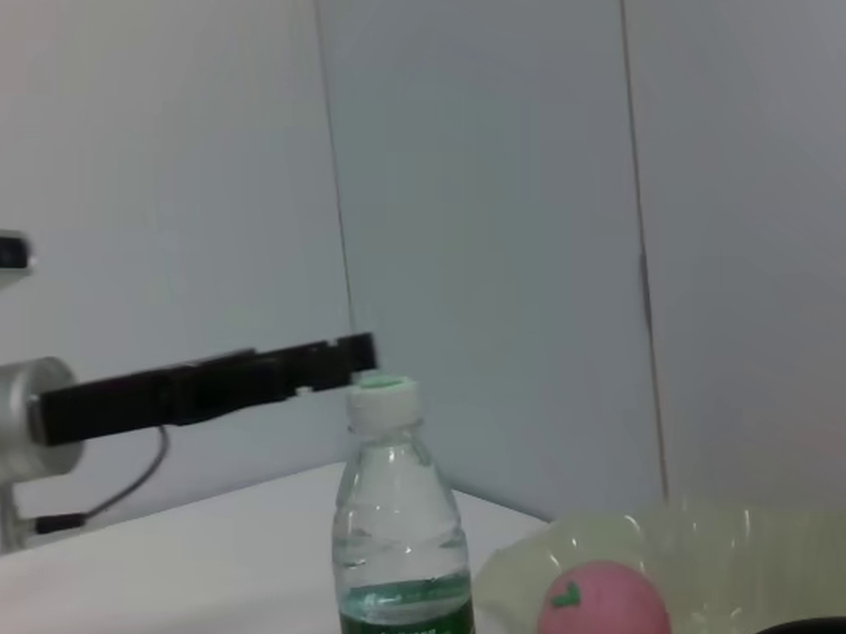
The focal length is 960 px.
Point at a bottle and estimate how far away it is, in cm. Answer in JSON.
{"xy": [401, 567], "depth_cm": 41.3}
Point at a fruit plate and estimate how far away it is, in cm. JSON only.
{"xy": [735, 570], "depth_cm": 53.8}
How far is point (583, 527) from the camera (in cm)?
57.3
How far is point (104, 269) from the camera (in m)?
0.837
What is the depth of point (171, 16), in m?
0.855
